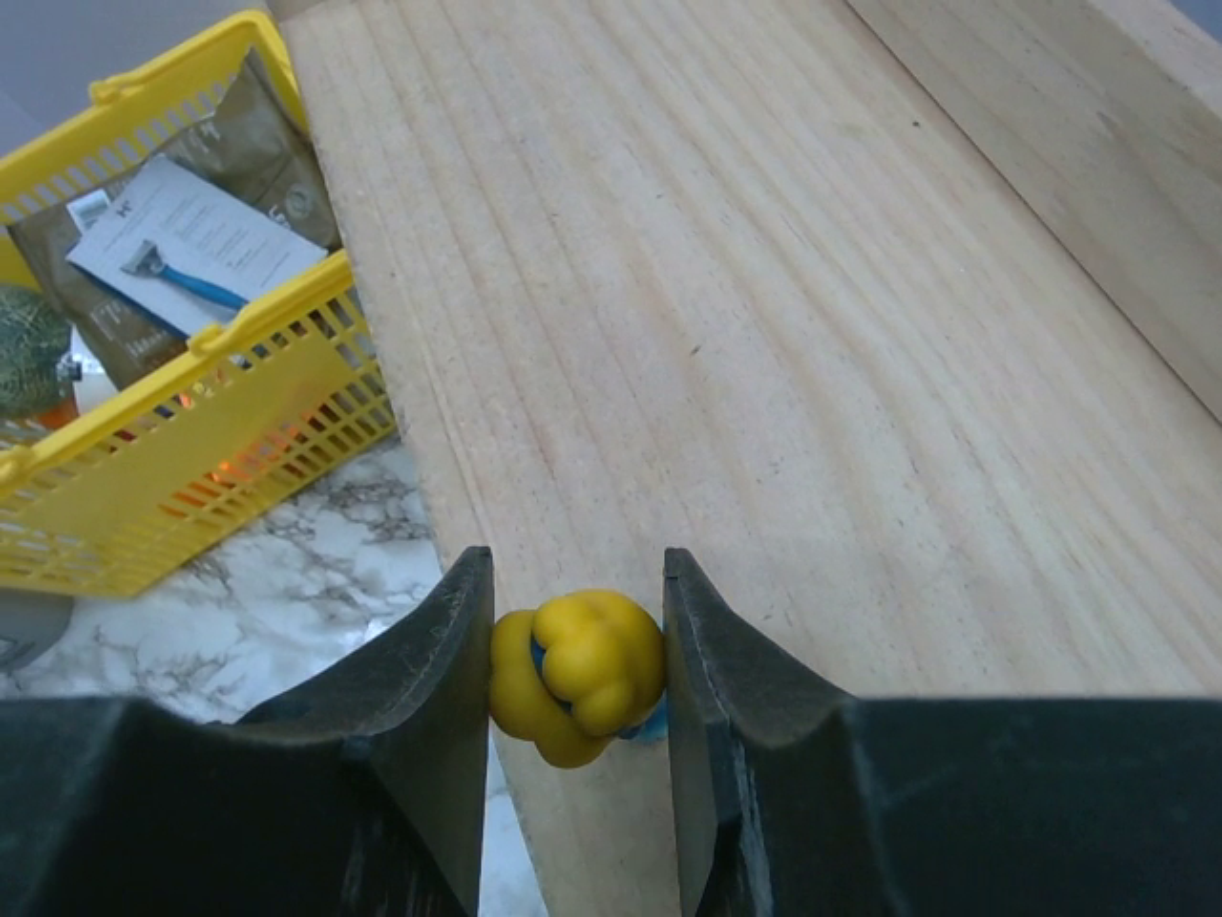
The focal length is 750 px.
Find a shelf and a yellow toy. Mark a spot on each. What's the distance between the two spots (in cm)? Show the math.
Shelf: at (764, 287), depth: about 20.9 cm
Yellow toy: at (583, 677), depth: about 11.9 cm
Gap across the image: about 9.5 cm
Depth gap = 20.9 - 11.9 = 9.0 cm
Total distance = sqrt(gap across the image^2 + depth gap^2) = sqrt(9.5^2 + 9.0^2) = 13.1 cm
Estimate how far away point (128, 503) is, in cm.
58.6
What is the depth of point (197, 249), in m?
0.588
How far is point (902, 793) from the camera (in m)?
0.037
